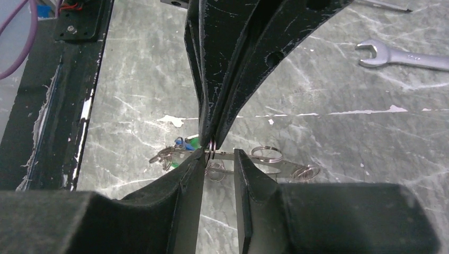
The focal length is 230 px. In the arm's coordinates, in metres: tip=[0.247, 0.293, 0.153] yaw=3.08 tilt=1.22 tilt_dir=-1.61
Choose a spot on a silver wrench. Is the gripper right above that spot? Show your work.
Silver wrench: at (403, 59)
Spot straight below the gripper: (231, 181)
Gap right in the image ~ 0.236 m
Gap up in the image ~ 0.162 m
Image right, in the arm's axes = (cos(yaw), sin(yaw)) = (cos(3.08), sin(3.08)) = (-0.998, 0.062)
Image up, in the arm's axes = (-sin(yaw), cos(yaw)) = (-0.062, -0.998)
Move = gap right * image right + gap up * image up = 0.236 * (-0.998, 0.062) + 0.162 * (-0.062, -0.998) = (-0.246, -0.147) m
Target = tip + move = (0.247, 0.293) + (-0.246, -0.147) = (0.001, 0.146) m
Distance to move = sqrt((-0.246)**2 + (-0.147)**2) = 0.287 m
Lined up (within 0.02 m)? 0.287 >= 0.02, so no
